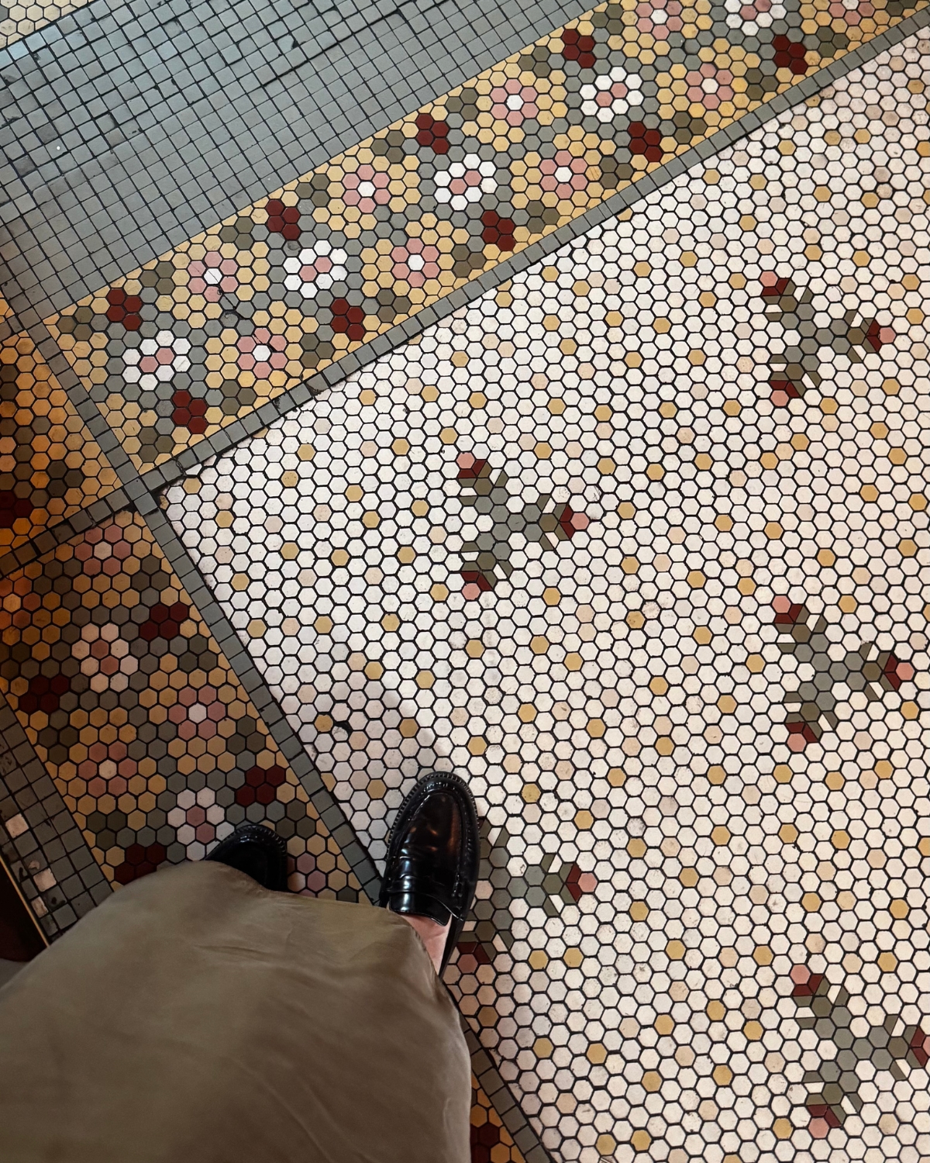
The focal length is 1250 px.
[request] How far away from the viewer does the spot at (826, 996) sit?
A) 2.4 m
B) 7.7 m
C) 1.3 m
D) 4.3 m
[reply] C) 1.3 m
[request] How far away from the viewer does the shoe at (434, 855) sit?
A) 2.7 m
B) 5.7 m
C) 0.6 m
D) 1.3 m
[reply] D) 1.3 m
[request] How far away from the viewer does the spot at (619, 192) sit?
A) 0.9 m
B) 1.5 m
[reply] B) 1.5 m
[request] How far away from the viewer does the spot at (721, 598) sit?
A) 0.3 m
B) 0.7 m
C) 1.4 m
[reply] C) 1.4 m
[request] How far away from the viewer does the spot at (82, 692) sit?
A) 2.5 m
B) 1.4 m
[reply] B) 1.4 m
